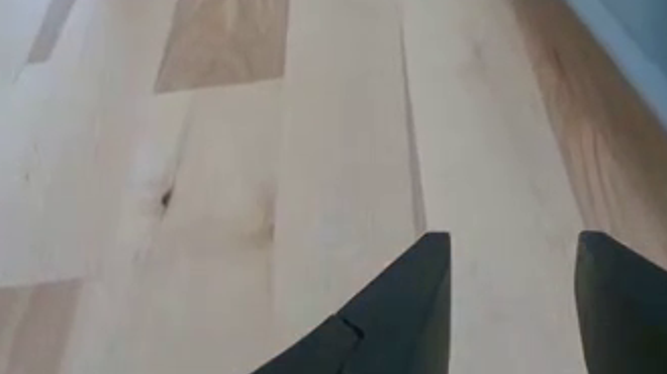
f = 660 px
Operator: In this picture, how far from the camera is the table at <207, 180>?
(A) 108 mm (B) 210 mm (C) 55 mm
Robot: (B) 210 mm
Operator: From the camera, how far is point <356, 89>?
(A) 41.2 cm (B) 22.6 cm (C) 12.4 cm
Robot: (B) 22.6 cm
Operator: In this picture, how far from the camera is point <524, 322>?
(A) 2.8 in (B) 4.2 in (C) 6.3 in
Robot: (C) 6.3 in
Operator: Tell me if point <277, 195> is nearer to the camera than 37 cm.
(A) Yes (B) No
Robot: (A) Yes
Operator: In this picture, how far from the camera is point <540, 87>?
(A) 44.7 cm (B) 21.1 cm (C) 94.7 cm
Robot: (B) 21.1 cm
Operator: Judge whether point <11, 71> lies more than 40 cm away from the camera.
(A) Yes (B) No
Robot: (B) No
